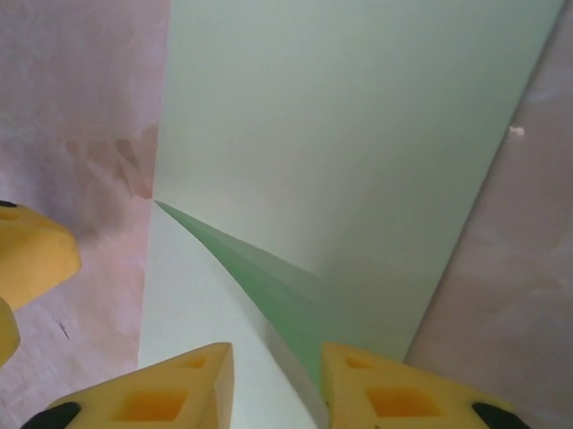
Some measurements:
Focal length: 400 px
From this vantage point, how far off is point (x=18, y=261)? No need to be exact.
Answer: roughly 12 cm
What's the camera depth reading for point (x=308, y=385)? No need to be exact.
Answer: roughly 11 cm
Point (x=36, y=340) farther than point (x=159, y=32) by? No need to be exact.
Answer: roughly 11 cm
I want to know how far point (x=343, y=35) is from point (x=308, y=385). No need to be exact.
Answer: roughly 9 cm
